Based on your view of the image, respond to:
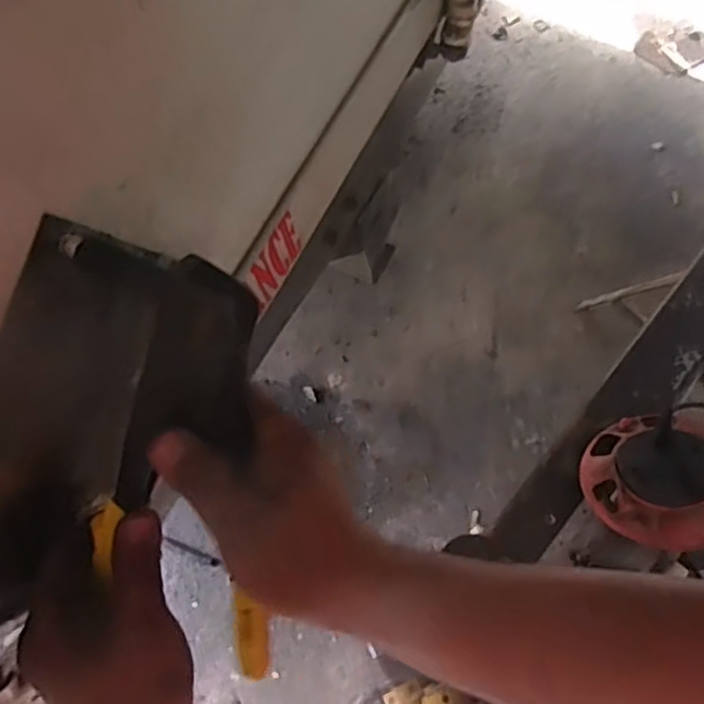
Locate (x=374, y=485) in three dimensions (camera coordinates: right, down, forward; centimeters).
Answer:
(4.7, 26.6, 140.5)

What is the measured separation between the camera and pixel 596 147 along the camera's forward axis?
5.203 feet

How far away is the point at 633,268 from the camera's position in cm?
150.3

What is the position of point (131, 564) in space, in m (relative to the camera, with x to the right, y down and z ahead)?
(-0.115, 0.112, 0.381)

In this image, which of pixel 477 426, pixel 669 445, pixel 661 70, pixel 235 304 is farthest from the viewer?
pixel 661 70

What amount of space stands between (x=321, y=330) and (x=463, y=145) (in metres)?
0.556

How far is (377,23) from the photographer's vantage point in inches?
21.97

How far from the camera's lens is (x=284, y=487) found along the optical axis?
1.116ft

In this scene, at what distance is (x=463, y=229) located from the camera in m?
1.560

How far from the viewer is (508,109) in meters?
1.652

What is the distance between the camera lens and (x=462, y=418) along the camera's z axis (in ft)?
4.689

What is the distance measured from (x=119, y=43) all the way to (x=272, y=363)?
1.196 metres

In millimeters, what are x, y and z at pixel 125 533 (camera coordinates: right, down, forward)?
(-118, 95, 380)

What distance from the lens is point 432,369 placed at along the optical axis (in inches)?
57.64

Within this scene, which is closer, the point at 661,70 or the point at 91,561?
the point at 91,561

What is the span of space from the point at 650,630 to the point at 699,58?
171.4cm

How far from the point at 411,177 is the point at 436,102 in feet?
0.719

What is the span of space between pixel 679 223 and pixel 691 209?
42mm

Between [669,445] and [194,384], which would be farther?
[669,445]

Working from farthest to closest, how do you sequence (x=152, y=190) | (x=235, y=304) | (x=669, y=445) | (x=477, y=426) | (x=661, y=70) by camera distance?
(x=661, y=70) → (x=477, y=426) → (x=669, y=445) → (x=152, y=190) → (x=235, y=304)

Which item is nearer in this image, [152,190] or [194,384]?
[194,384]

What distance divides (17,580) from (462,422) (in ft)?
3.633

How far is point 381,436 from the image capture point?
1444mm
